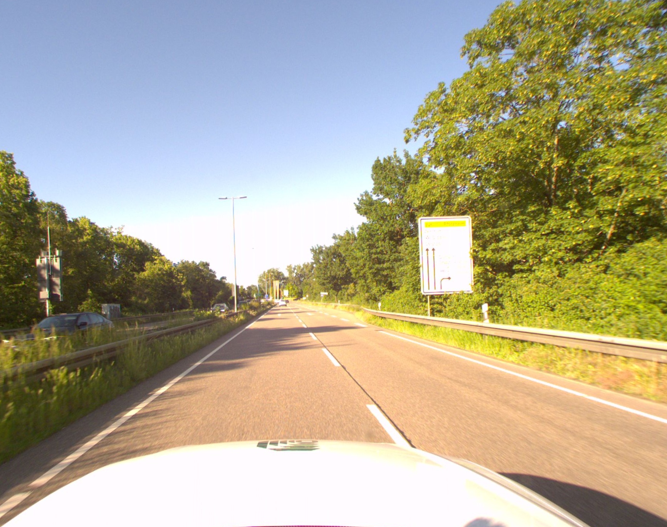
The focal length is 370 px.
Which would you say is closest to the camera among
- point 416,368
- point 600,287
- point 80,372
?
point 80,372

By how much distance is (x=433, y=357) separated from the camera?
965cm

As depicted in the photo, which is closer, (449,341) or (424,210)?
(449,341)

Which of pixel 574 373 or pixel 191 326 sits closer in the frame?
pixel 574 373

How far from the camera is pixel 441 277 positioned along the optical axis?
1547 cm

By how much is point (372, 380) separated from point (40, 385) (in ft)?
17.5

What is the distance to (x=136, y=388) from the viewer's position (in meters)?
5.98

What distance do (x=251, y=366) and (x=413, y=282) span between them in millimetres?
10046

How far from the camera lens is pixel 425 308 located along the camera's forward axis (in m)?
18.7

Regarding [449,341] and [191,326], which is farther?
[191,326]

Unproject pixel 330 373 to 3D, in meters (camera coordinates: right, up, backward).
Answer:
(-0.10, -2.23, -7.56)

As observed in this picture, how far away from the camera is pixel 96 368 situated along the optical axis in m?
5.72

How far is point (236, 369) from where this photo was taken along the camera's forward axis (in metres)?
7.90

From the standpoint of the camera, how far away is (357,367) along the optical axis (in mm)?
8151

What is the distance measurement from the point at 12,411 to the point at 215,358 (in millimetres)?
5871

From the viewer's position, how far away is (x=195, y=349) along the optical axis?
437 inches

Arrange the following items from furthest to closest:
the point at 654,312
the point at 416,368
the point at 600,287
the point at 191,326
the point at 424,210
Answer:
the point at 424,210
the point at 191,326
the point at 600,287
the point at 654,312
the point at 416,368

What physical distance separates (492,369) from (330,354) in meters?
3.97

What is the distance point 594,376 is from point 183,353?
9092 mm

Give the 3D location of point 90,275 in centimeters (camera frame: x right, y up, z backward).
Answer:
(-2655, -120, -3753)

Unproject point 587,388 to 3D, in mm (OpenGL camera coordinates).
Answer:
(3984, -1991, -6436)

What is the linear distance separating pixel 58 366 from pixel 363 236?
105 ft

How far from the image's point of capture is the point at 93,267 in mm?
38904
